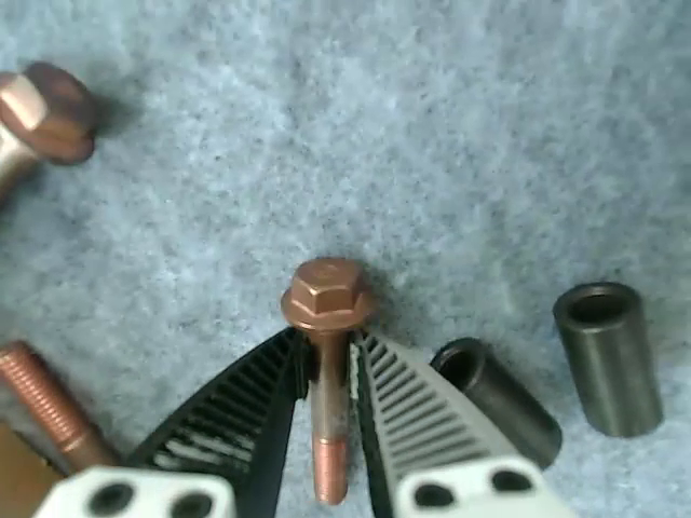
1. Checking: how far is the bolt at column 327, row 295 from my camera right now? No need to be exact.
10 cm.
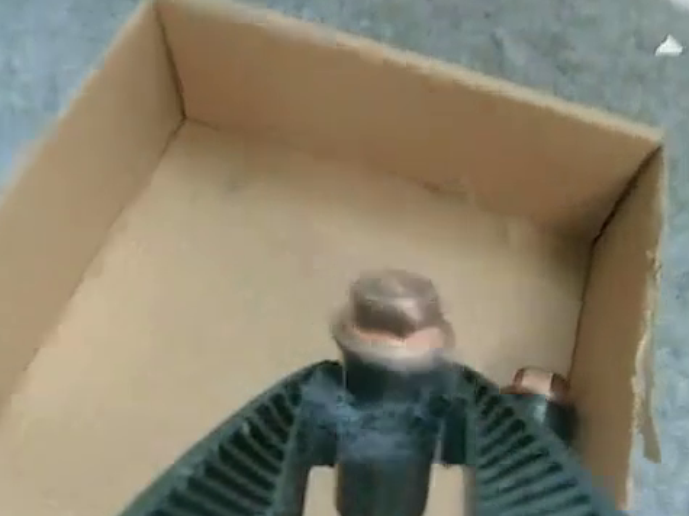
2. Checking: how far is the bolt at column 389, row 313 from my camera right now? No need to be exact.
11 cm.
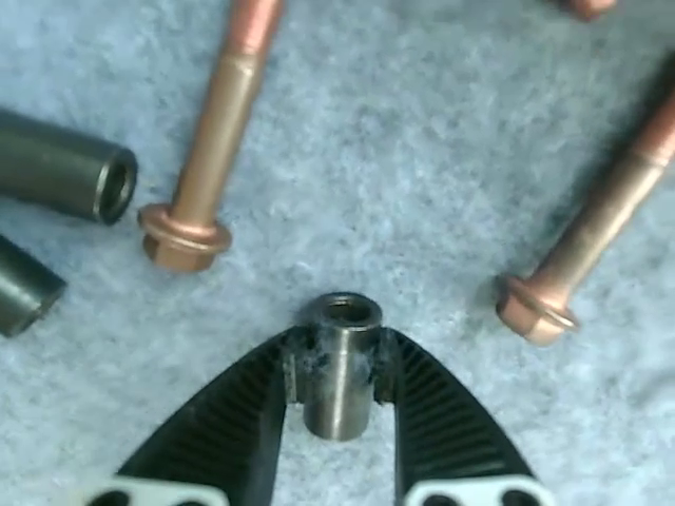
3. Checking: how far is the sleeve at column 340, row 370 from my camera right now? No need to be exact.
11 cm.
